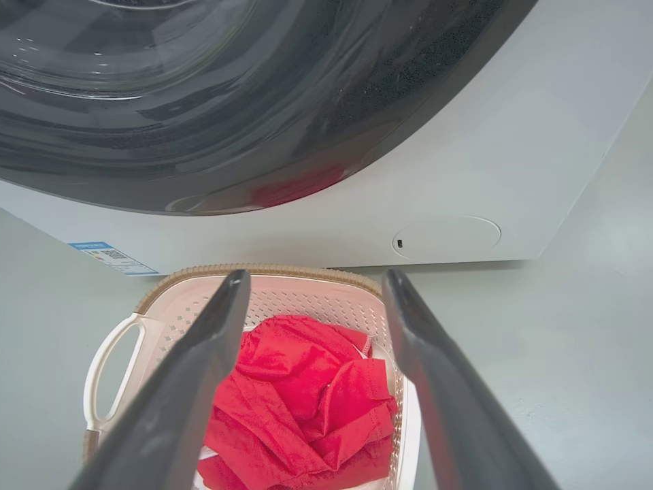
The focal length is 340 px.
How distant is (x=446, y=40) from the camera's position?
0.17m

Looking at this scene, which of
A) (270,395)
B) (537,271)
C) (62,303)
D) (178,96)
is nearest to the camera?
(178,96)

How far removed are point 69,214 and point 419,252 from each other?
1.326ft

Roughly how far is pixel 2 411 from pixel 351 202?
696 mm

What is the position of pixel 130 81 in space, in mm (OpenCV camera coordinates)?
(-128, -106, 224)

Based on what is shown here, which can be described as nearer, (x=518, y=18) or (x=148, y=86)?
(x=518, y=18)

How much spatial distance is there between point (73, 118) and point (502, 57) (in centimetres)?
28.7

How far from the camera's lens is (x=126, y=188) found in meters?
0.28

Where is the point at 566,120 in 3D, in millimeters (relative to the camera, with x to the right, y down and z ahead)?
(165, -86, 233)

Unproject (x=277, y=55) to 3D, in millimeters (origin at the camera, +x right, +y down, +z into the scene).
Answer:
(-27, -105, 193)

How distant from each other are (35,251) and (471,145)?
0.91 metres

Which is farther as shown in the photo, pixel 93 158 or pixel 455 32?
pixel 93 158

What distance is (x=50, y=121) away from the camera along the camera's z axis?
0.25 m

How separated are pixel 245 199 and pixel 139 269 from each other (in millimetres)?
318

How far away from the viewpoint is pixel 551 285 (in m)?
0.38

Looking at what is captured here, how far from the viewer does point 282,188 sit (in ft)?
0.87

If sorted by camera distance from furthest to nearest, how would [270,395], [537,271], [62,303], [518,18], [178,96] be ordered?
1. [62,303]
2. [537,271]
3. [270,395]
4. [178,96]
5. [518,18]

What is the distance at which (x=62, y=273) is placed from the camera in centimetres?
67.4

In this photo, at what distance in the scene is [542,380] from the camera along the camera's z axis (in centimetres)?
33.6

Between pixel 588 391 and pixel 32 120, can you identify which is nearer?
pixel 32 120

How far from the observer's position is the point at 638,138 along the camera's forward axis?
44.7cm

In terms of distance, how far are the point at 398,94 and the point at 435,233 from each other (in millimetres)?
191

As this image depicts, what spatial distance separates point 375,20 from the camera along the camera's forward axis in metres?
0.17
